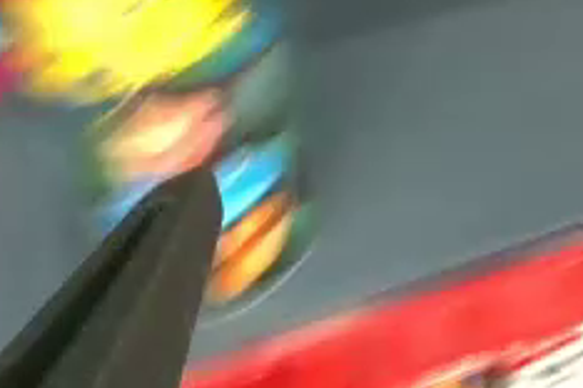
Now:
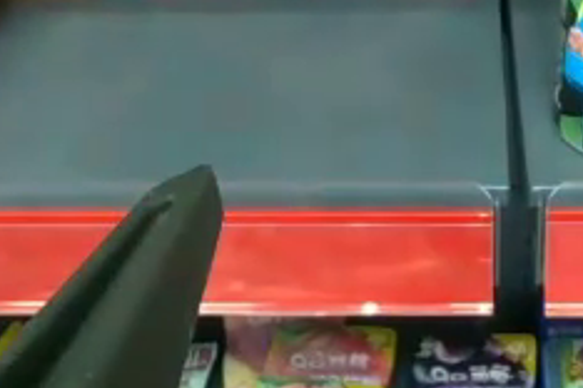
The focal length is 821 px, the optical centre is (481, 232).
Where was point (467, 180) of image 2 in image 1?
hidden
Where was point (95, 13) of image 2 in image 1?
out of view
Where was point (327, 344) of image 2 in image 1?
hidden
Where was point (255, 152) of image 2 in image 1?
out of view
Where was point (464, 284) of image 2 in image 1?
out of view
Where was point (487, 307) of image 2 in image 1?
out of view
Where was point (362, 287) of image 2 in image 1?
out of view
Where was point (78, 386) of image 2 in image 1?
on the gripper
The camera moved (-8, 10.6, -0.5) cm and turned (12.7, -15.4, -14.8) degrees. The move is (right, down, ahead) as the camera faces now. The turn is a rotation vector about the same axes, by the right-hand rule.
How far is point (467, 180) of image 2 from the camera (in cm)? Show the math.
Same point in image 1: hidden, so can't triangulate
Estimated depth ≈ 29.6 cm
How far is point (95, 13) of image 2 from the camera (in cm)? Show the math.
Same point in image 1: out of view, so can't triangulate
Estimated depth ≈ 39.6 cm
